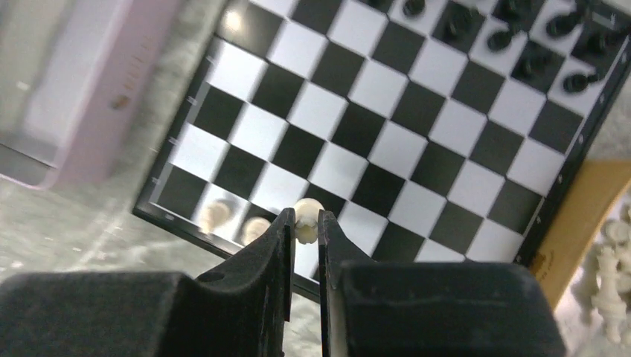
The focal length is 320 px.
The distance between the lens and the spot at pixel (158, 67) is 9.6 in.
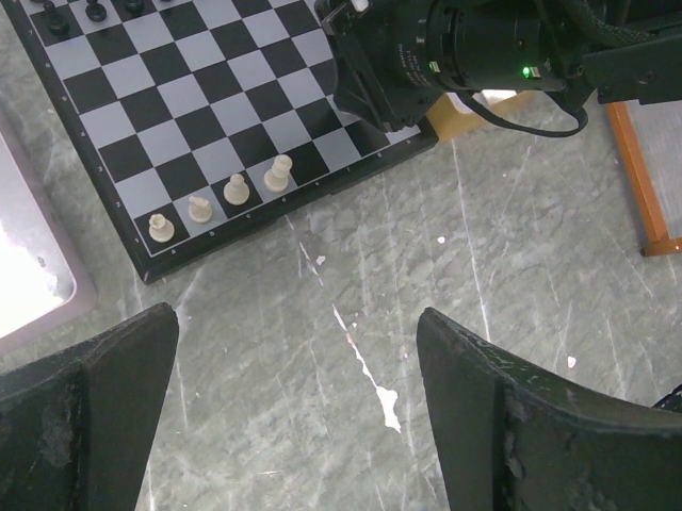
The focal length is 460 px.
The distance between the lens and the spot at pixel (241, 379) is 13.7 in.
